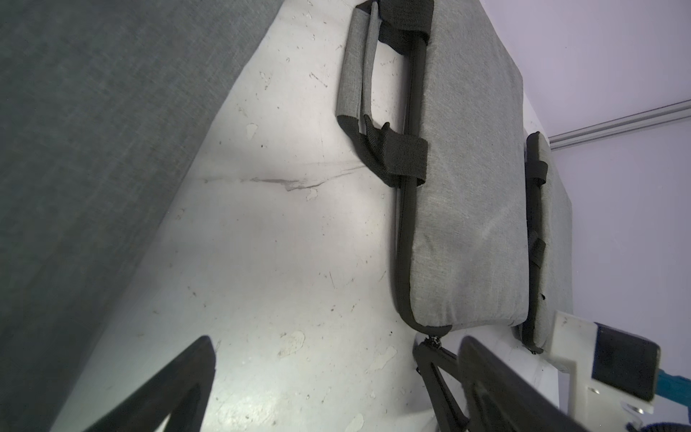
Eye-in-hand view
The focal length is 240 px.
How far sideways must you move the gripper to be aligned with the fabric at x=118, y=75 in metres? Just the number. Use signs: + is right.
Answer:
-0.08
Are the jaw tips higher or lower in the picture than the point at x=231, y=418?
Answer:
higher
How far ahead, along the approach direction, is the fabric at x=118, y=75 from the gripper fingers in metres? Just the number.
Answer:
0.04
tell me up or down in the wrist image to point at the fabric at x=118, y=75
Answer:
up
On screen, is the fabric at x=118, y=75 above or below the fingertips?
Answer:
above
